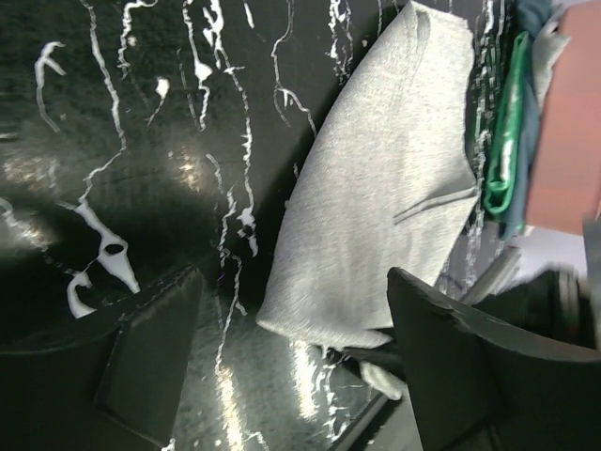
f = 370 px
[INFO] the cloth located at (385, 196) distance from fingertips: 0.145 meters.
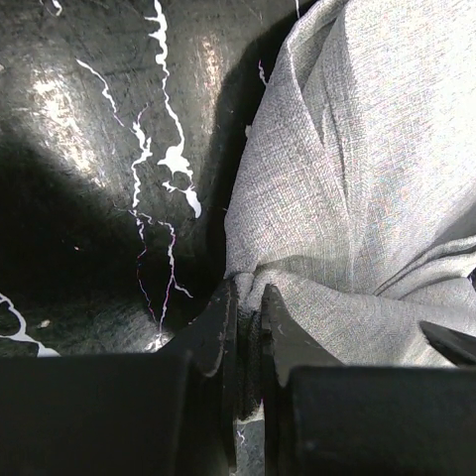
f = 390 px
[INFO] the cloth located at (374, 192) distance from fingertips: 0.087 meters.
